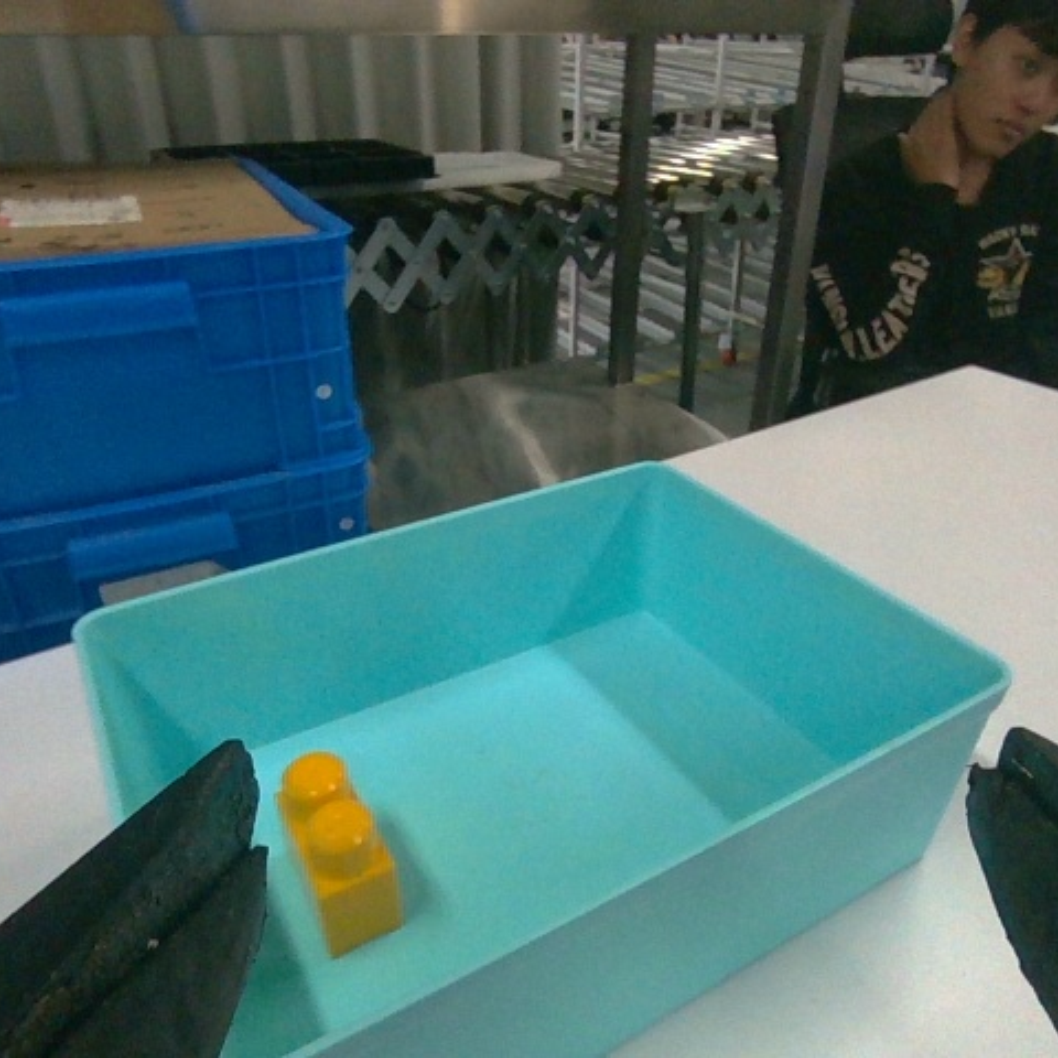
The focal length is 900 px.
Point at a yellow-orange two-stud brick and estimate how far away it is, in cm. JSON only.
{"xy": [342, 871], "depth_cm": 33.5}
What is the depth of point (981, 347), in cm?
143.8
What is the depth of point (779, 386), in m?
1.291
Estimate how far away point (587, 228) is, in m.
1.745
